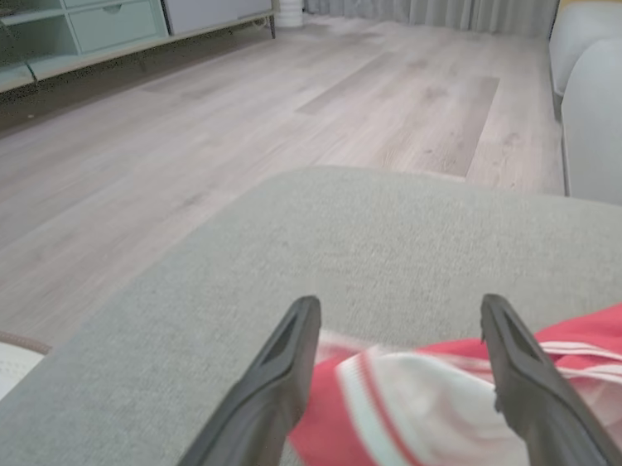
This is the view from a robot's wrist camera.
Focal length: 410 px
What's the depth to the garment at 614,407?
Depth: 5.6 in.
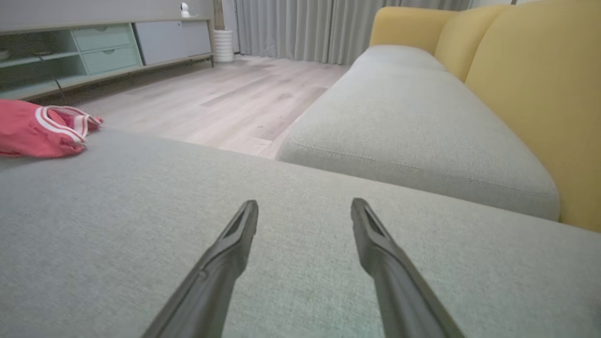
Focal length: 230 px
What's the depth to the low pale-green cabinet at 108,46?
Depth: 65.3 in.
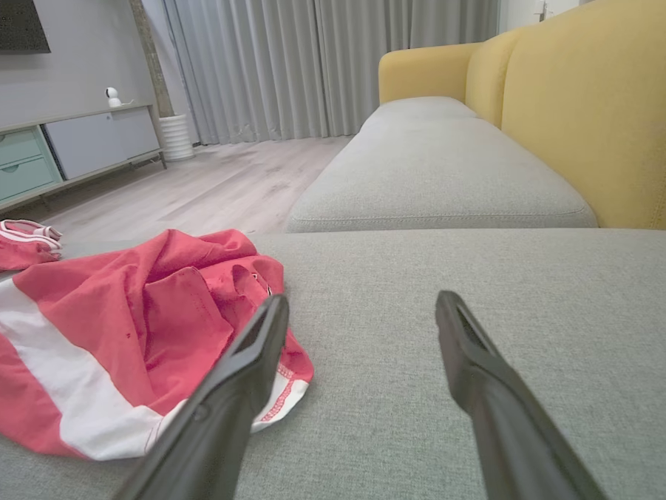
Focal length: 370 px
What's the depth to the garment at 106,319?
Depth: 9.9 in.
